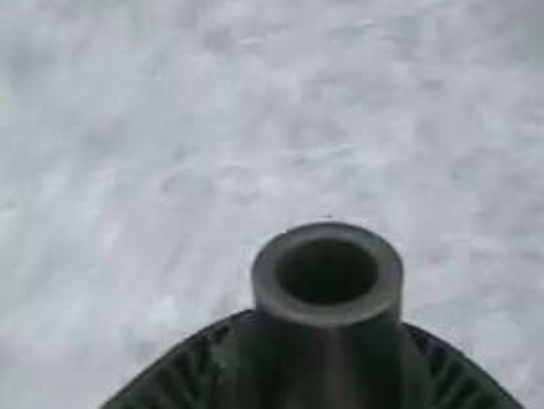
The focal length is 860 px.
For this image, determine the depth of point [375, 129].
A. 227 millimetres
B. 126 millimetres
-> A
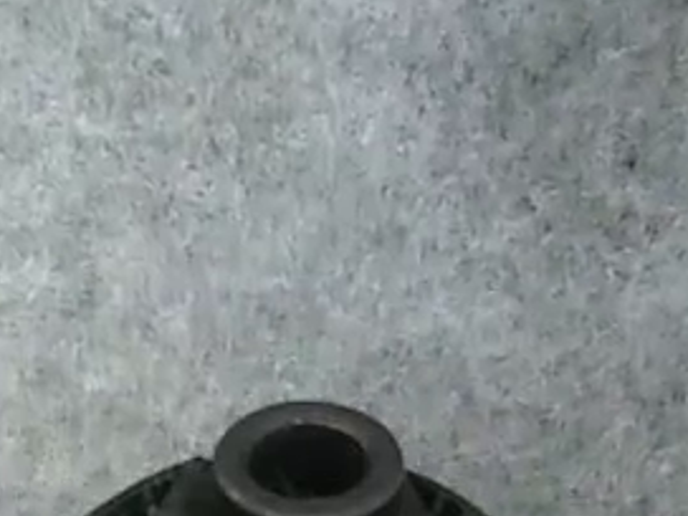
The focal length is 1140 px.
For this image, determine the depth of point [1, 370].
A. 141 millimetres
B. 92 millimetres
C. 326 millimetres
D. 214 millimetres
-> D
